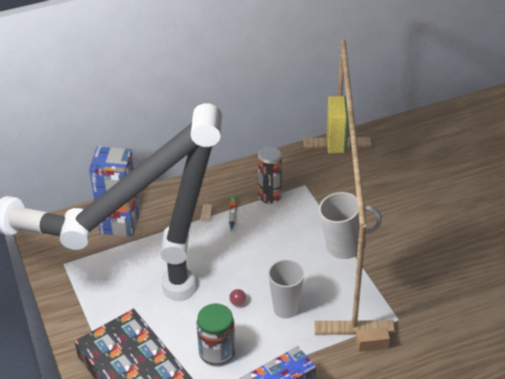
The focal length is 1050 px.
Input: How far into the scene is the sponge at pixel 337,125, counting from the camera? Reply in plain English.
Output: The z-distance from the camera to the sponge at pixel 337,125 is 219 cm.
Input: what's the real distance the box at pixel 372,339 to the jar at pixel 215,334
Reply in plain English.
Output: Measured in 3D, the distance from the box at pixel 372,339 to the jar at pixel 215,334 is 32 cm.
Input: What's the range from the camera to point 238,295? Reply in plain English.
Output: Point 238,295 is at a depth of 215 cm.
